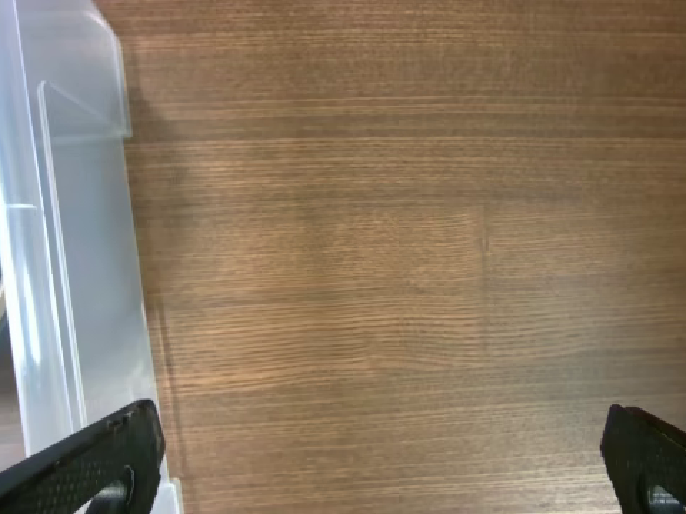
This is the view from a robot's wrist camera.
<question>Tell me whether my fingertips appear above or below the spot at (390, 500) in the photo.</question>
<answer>Above</answer>
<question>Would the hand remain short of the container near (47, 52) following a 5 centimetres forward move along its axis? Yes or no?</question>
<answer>Yes</answer>
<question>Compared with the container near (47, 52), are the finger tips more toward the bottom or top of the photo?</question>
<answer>Bottom</answer>
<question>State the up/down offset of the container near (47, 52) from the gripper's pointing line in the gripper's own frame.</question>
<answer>Up: 7 centimetres</answer>
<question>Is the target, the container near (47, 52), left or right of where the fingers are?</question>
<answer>Left</answer>
